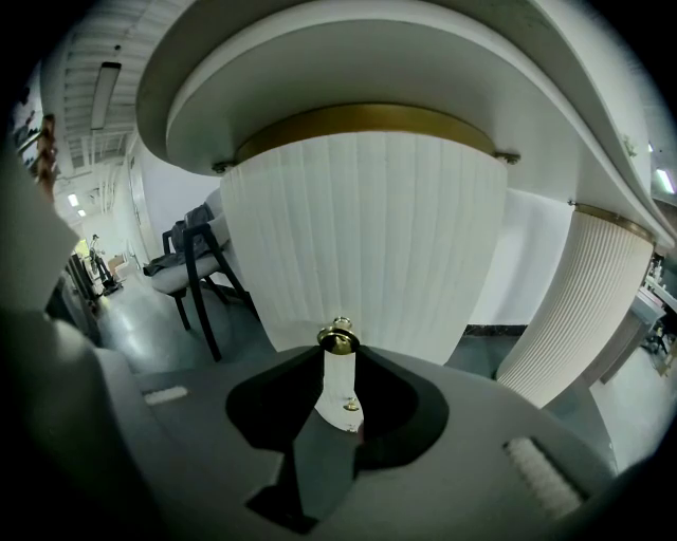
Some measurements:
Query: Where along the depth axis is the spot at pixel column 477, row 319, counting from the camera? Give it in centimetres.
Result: 63.1 centimetres
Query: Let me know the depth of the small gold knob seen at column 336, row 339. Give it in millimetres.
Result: 100 millimetres
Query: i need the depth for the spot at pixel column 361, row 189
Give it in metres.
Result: 0.077 metres
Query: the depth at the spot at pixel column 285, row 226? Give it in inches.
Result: 3.7 inches
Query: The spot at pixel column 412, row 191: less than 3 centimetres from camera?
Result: No
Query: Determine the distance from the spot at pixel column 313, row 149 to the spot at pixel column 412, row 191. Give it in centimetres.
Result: 5.6 centimetres
